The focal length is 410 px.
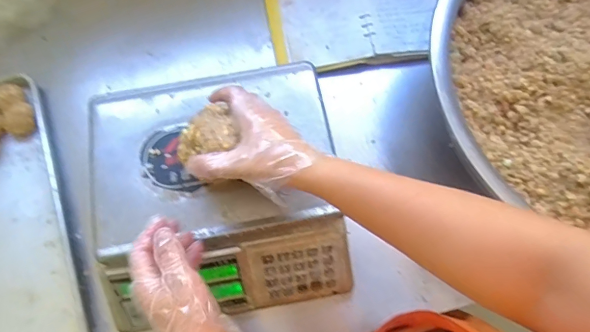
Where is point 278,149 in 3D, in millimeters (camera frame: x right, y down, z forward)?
(-17, -17, 417)

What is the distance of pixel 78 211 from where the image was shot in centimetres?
64.2

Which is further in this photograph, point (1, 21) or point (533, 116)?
point (1, 21)

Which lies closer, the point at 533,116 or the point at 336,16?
the point at 533,116

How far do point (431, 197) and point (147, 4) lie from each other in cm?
64.0

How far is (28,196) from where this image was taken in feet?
2.109

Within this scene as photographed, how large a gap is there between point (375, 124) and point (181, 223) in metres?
0.355

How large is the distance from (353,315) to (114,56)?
0.802 m

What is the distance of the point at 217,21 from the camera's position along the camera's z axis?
2.419ft

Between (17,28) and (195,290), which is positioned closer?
(195,290)

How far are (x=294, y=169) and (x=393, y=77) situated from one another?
1.228 feet

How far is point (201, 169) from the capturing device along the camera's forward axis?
437 mm

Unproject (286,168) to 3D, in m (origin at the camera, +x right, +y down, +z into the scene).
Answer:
(-0.009, 0.002, 0.410)

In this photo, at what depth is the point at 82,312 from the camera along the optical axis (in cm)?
57.6

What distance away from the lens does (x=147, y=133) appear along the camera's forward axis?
1.798 ft

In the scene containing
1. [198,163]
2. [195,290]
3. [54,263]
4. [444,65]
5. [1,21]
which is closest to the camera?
[195,290]

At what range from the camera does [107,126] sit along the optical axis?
21.40 inches

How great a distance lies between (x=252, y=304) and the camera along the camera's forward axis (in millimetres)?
578

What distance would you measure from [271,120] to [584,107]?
43.7 centimetres

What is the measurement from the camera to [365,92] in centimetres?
70.3

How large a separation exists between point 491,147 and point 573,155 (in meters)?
0.100

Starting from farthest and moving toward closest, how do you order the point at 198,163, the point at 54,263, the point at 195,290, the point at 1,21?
the point at 1,21 > the point at 54,263 > the point at 198,163 > the point at 195,290

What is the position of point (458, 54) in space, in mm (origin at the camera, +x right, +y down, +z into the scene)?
(249, -170, 618)
